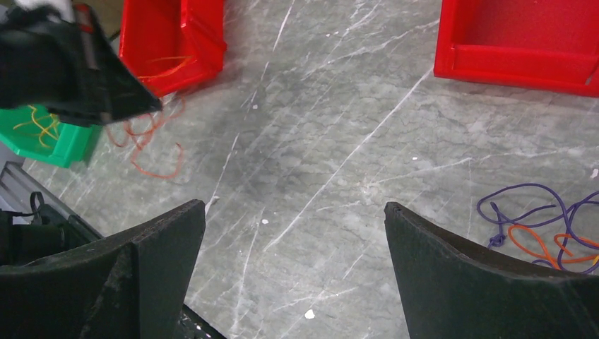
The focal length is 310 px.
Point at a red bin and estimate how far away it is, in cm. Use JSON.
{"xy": [173, 46], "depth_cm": 47.6}
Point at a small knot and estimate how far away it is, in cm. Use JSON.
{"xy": [496, 241], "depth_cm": 24.6}
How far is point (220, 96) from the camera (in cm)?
41.3
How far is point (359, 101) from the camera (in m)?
0.32
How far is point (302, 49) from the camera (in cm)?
37.0
